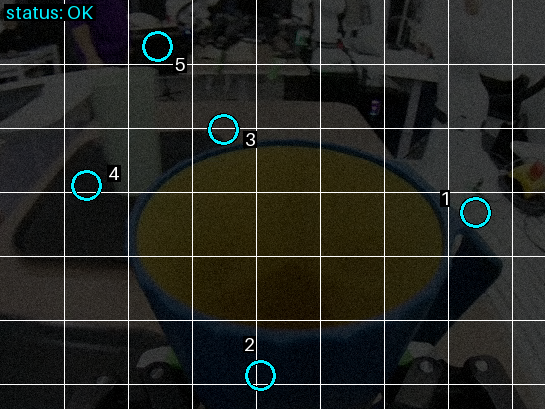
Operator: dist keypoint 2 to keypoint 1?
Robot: approximately 79.2 cm
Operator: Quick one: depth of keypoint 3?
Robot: approximately 69.3 cm
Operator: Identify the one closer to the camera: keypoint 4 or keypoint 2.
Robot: keypoint 2
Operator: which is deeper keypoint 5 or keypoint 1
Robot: keypoint 5
